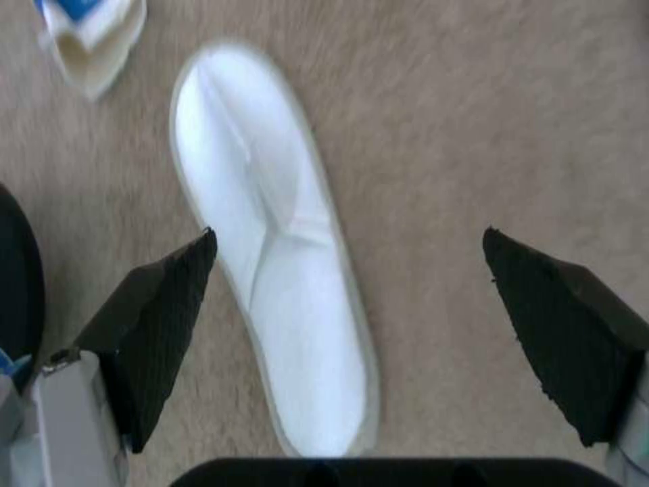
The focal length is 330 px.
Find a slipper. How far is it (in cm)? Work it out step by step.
Pixel: (284, 270)
Opposite edges: (225, 272), (340, 228)
Apparent span = √((340 - 225)² + (272 - 228)²) = 123 px
True span ≈ 9.2 cm
Depth = focal length × true span / apparent span = 330 × 9.2 / 123 = 24.7 cm
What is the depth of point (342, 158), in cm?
24.6
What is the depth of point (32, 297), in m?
0.278
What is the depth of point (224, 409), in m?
0.246
